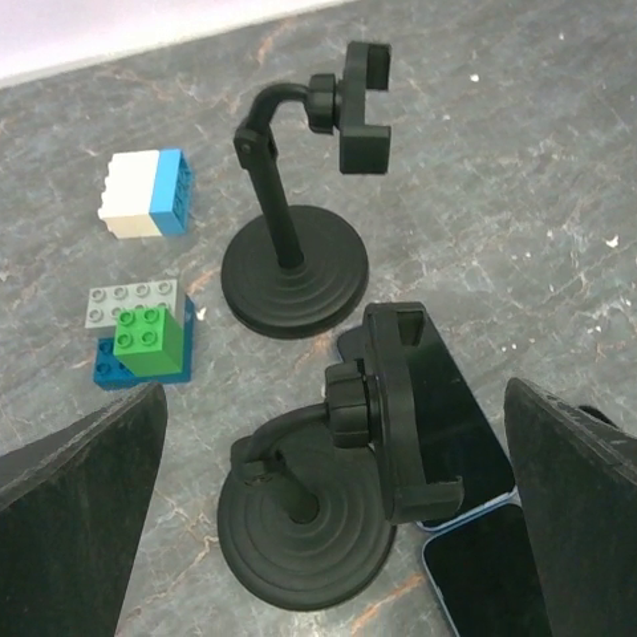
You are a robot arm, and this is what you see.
What advance is still needed to bring the fingertips level with the block seen at (114, 299)?
Options: 9cm | 19cm
19cm
Relative to the hand, does the phone stand seen at (295, 259) fall on the left or right?
Options: left | right
left
Relative to the gripper, how far over to the left or right is the block seen at (114, 299)?
Options: left: 16cm | right: 16cm
left: 16cm
